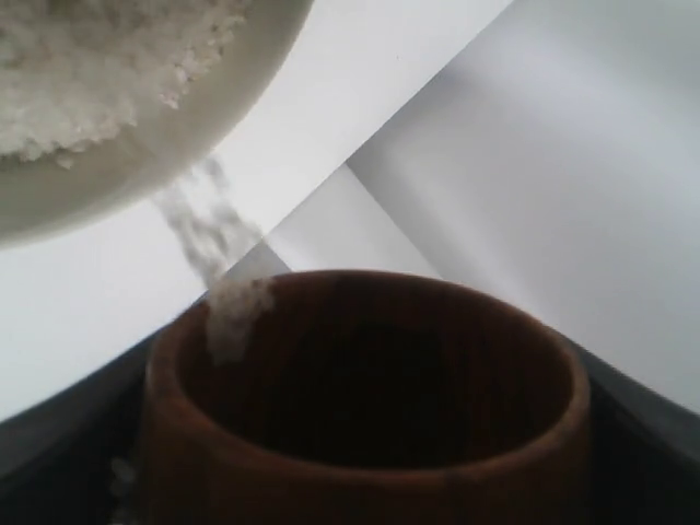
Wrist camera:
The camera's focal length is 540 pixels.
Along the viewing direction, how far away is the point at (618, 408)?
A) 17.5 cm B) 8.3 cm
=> B
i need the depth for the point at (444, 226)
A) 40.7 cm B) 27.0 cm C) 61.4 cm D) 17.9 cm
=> A
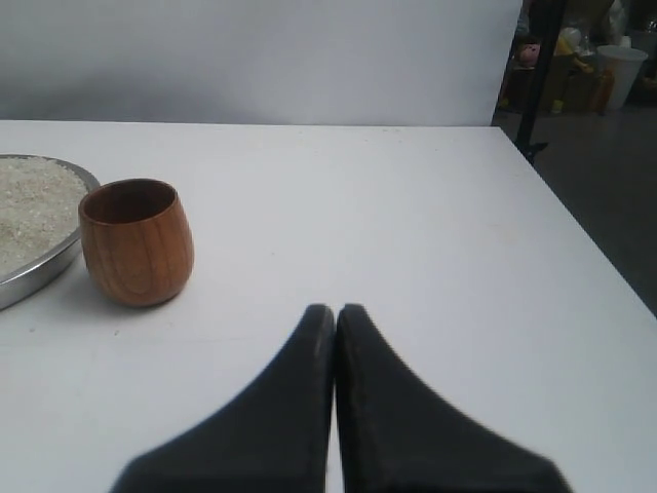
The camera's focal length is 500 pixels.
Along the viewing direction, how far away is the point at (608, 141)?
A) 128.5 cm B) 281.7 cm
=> B
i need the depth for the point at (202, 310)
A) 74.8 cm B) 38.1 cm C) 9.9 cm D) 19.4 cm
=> B
